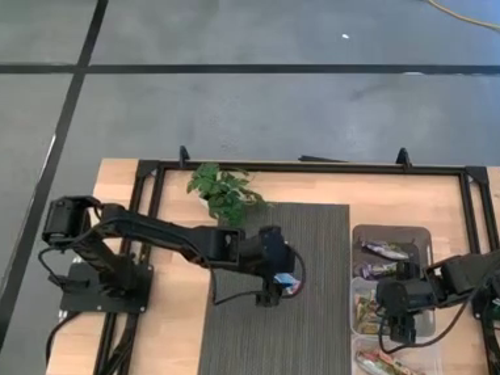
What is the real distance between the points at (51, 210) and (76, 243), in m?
0.07
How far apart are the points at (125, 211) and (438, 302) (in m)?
0.57
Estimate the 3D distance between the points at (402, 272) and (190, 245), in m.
0.45
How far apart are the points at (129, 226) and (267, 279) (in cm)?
32.5
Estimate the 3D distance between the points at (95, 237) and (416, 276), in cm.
64.1
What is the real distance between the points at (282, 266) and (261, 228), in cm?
12.8
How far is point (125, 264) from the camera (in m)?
0.91
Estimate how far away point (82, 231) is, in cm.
71.1
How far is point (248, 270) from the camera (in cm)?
86.3
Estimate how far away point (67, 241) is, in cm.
67.2
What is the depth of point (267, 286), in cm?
91.5
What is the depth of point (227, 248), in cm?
84.2
